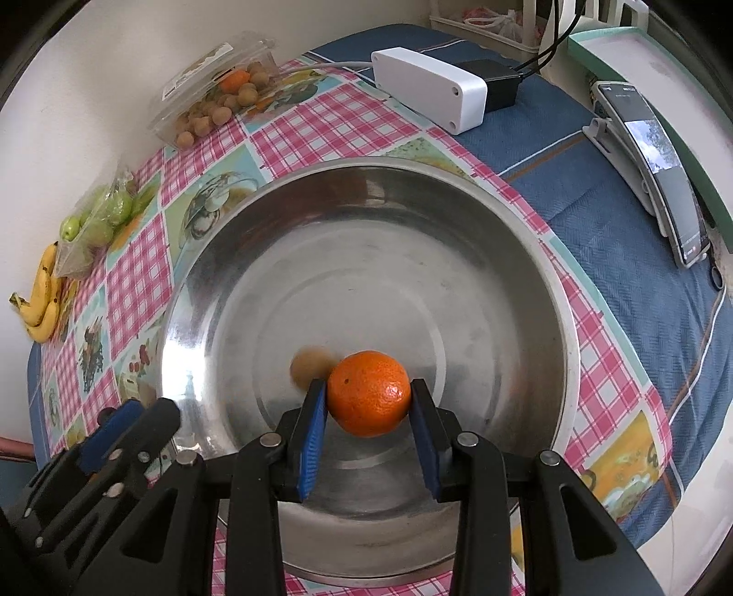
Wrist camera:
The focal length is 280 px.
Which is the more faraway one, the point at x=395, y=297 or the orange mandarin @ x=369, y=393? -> the point at x=395, y=297
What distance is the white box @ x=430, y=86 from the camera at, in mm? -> 156 mm
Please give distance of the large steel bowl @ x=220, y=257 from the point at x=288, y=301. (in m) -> 0.056 m
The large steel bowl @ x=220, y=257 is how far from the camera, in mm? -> 163 mm
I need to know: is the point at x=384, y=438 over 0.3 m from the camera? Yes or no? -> no
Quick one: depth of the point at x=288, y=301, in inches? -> 6.6 in
